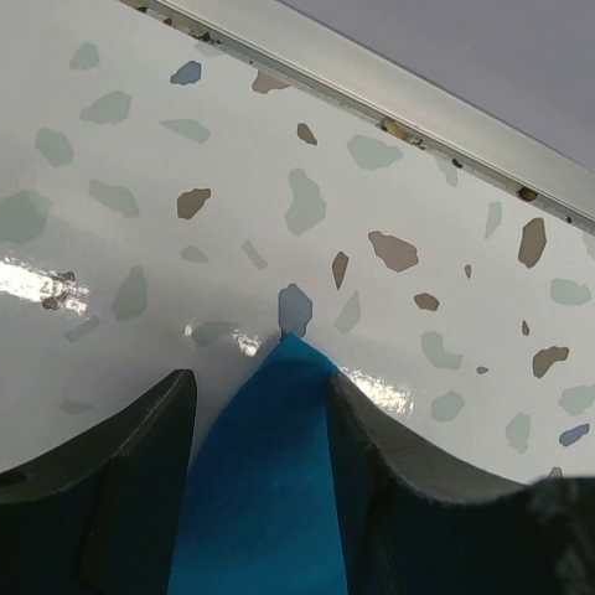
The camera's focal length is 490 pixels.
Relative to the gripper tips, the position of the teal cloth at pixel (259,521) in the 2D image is lower.
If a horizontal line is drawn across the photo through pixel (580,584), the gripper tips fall above it.
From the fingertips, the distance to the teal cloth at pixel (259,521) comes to 4.9 cm.
